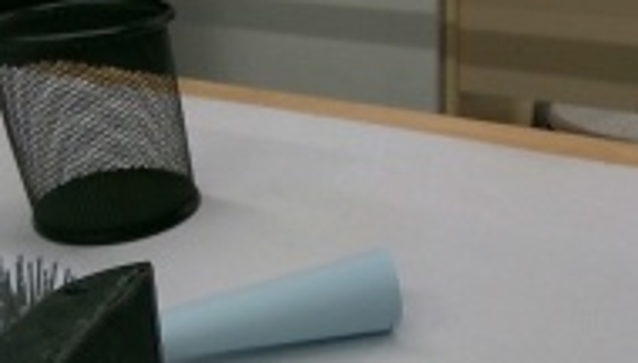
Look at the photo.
From the lens, the surface at <169, 236> is about 0.362m away.
The surface at <45, 15> is at a depth of 0.386m.
Judging by eye, the surface at <397, 132> is 0.481m from the camera.
Of the two, the surface at <545, 307> and the surface at <538, 72>, the one nearest the camera is the surface at <545, 307>.
Between the surface at <307, 206> and the surface at <592, 92>, the greater distance from the camera belongs to the surface at <592, 92>.
